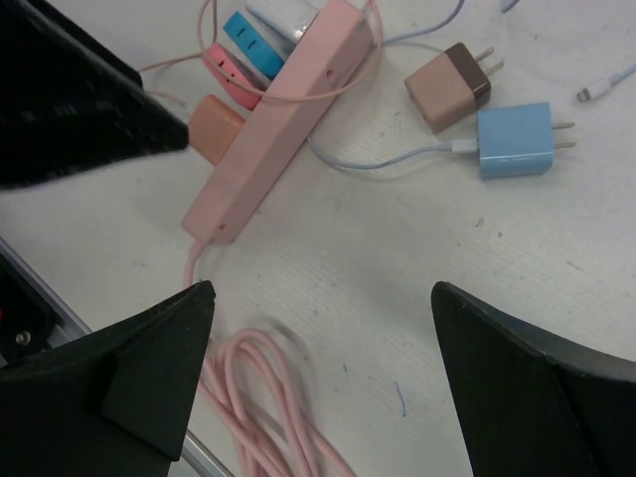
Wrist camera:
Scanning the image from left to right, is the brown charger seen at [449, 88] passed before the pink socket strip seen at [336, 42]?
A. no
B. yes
A. no

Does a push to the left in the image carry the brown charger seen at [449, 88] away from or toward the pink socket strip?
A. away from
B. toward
B. toward

